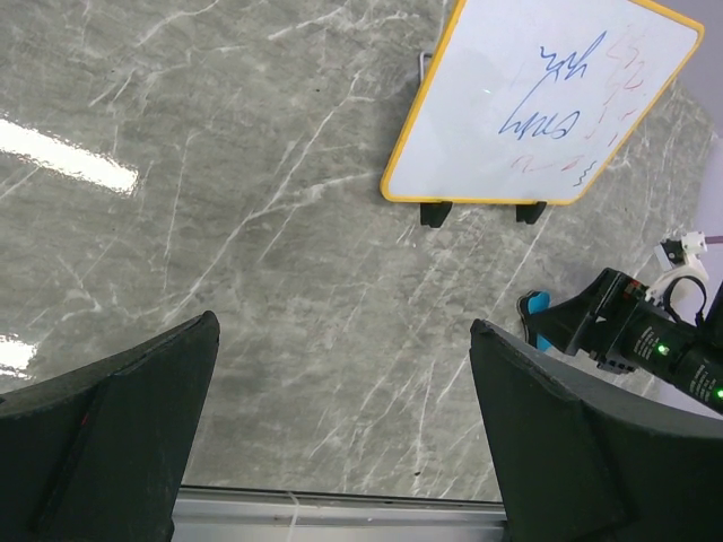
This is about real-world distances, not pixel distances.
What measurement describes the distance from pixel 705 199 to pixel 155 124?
0.929 meters

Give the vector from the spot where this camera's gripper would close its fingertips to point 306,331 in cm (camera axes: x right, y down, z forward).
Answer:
(-4.2, 3.4, 24.7)

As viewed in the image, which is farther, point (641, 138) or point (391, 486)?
point (641, 138)

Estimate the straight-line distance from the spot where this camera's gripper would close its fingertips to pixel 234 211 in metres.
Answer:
0.239

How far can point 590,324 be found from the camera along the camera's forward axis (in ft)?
1.523

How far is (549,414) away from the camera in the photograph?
0.088 m

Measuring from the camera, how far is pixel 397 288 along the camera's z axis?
0.446 m

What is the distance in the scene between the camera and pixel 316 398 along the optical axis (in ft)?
1.330

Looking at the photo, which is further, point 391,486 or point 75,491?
point 391,486

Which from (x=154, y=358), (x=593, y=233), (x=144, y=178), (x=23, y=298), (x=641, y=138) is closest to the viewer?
(x=154, y=358)

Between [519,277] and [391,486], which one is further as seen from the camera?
[519,277]

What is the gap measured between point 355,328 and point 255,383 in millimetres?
105

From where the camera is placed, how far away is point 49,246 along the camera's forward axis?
0.294m

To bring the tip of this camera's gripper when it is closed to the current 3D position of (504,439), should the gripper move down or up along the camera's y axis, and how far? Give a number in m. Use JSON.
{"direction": "down", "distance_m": 0.026}

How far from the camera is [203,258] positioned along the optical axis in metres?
0.346

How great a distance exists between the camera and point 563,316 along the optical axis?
48.9 centimetres

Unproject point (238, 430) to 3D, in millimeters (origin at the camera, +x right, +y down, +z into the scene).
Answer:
(-101, 131, 369)

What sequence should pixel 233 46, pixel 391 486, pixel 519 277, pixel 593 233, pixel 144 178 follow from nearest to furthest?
pixel 144 178 < pixel 233 46 < pixel 391 486 < pixel 519 277 < pixel 593 233

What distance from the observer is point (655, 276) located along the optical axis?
28.50 inches

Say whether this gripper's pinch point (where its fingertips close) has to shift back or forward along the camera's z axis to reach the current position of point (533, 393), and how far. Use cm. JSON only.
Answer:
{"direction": "back", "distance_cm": 5.4}

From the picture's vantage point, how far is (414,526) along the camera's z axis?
0.474 metres

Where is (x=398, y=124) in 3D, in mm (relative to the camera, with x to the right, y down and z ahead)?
(38, -147, 436)

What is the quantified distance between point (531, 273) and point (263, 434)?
0.372 metres

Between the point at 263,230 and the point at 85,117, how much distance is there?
147 millimetres

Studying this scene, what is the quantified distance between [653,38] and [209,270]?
443mm

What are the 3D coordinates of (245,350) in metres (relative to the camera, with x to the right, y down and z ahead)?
(-0.095, 0.064, 0.368)

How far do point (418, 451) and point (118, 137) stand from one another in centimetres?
40.4
